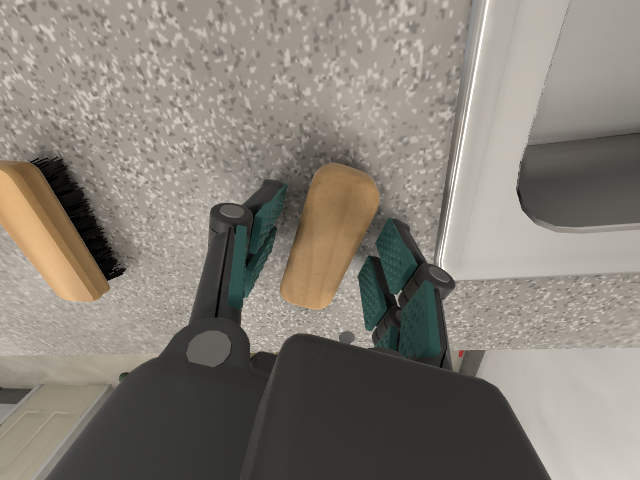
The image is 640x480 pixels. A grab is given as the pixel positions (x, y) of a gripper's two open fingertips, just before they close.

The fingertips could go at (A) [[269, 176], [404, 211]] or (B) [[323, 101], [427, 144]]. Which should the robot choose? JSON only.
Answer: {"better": "A", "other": "misses"}

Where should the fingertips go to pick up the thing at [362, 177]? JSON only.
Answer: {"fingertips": [[282, 217], [366, 243]]}

